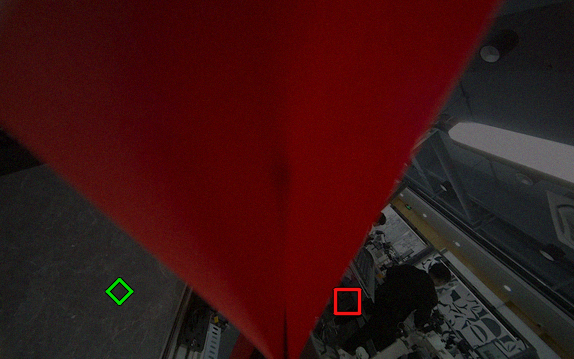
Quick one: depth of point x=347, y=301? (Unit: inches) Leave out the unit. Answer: 110.5
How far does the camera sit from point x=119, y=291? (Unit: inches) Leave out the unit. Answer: 17.9
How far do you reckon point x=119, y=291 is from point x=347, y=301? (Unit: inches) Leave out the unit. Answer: 117.8
